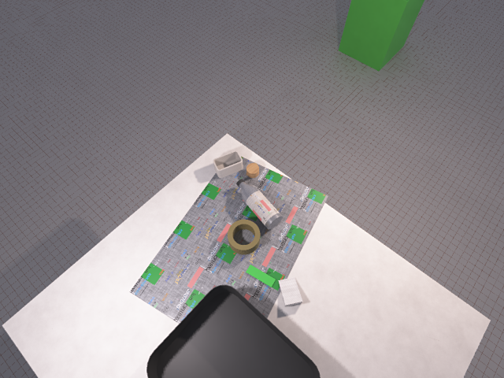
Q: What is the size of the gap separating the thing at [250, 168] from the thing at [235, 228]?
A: Approx. 198 mm
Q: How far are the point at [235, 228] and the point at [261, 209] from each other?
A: Approx. 110 mm
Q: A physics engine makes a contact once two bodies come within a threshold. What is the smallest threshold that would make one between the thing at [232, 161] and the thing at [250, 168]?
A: Approx. 20 mm
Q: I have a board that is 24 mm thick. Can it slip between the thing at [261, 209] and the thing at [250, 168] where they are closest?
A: Yep
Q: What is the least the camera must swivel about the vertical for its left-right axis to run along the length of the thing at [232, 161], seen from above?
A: Approx. 26°
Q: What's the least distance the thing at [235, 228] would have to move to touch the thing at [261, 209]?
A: Approx. 27 mm
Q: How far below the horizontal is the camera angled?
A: Approx. 60°
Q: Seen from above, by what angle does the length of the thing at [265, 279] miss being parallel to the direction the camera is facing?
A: Approx. 59°
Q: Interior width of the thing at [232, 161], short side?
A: Approx. 51 mm
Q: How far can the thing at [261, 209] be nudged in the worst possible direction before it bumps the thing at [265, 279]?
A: Approx. 134 mm
